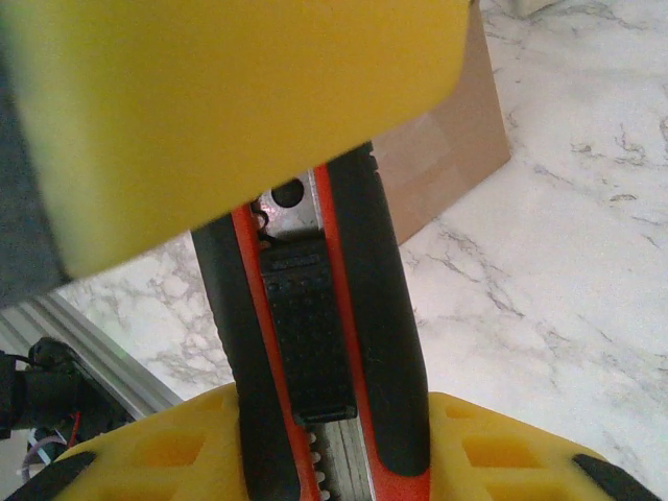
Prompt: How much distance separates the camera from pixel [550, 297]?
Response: Maybe 0.288 m.

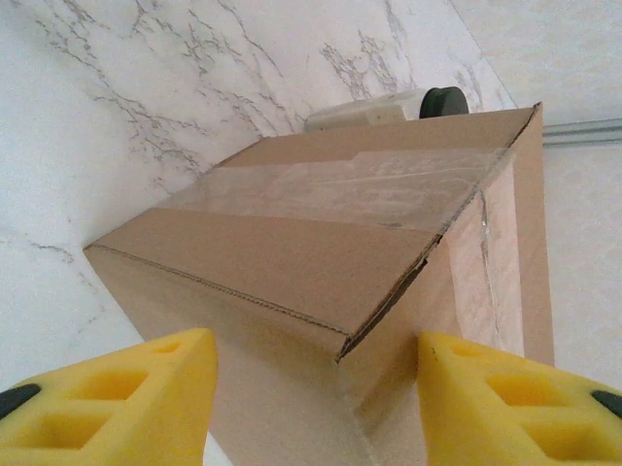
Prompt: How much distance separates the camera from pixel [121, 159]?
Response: Maybe 0.192 m.

